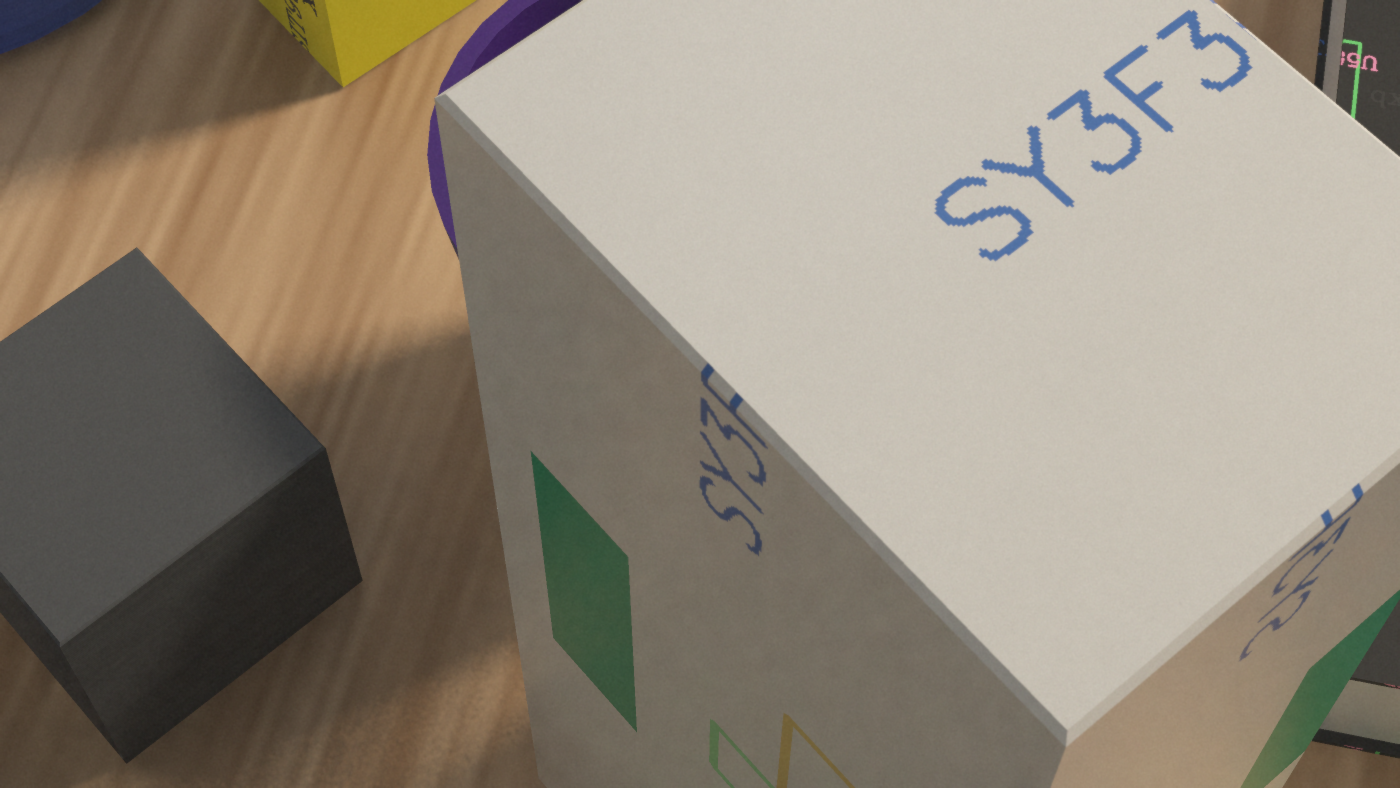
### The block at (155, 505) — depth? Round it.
As far as I can tell, the block at (155, 505) is 14 inches from the camera.

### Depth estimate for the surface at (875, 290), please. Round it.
From the lens, the surface at (875, 290) is about 8 inches away.

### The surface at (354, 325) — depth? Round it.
The surface at (354, 325) has a depth from the camera of 17 inches.

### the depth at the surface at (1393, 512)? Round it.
In this image, the depth of the surface at (1393, 512) is roughly 9 inches.

